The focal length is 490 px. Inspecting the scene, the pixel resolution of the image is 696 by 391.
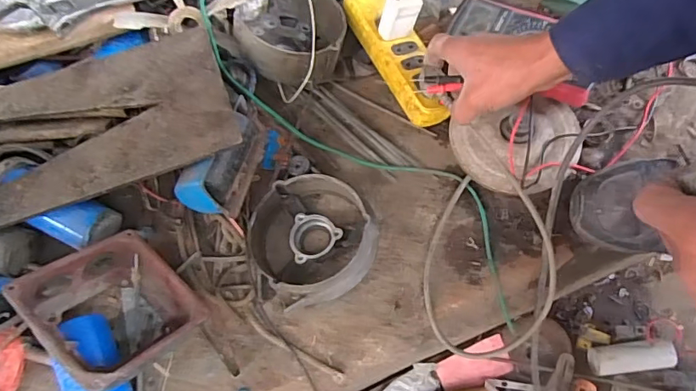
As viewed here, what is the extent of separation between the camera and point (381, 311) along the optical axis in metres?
0.492

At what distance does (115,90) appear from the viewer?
1.671 ft

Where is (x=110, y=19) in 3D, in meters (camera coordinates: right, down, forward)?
(-0.253, -0.188, 0.552)

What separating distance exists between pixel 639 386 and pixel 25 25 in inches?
31.86

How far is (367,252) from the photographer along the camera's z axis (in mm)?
477

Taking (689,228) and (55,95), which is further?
(55,95)

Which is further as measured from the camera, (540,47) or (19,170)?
(19,170)

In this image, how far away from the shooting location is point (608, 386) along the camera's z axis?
578 millimetres

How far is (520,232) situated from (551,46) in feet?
0.682

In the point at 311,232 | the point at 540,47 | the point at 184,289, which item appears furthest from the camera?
the point at 311,232

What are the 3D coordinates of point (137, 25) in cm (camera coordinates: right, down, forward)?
(-22.1, -17.9, 54.1)

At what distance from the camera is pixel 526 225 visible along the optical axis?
20.76 inches

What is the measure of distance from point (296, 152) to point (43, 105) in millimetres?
248

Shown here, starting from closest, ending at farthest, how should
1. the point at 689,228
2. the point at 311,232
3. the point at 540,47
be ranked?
the point at 689,228 → the point at 540,47 → the point at 311,232

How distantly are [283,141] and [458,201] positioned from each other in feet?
0.687

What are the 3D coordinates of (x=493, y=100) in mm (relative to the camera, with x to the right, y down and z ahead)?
(133, -87, 438)

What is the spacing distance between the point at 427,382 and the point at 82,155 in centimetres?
44.6

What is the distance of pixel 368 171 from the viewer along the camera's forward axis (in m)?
0.549

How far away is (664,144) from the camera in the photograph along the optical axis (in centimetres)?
53.8

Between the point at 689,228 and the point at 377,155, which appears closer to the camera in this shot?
the point at 689,228

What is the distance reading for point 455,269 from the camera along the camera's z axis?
51.2 centimetres

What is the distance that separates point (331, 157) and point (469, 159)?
0.155 meters

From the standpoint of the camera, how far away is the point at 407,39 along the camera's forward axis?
1.862ft
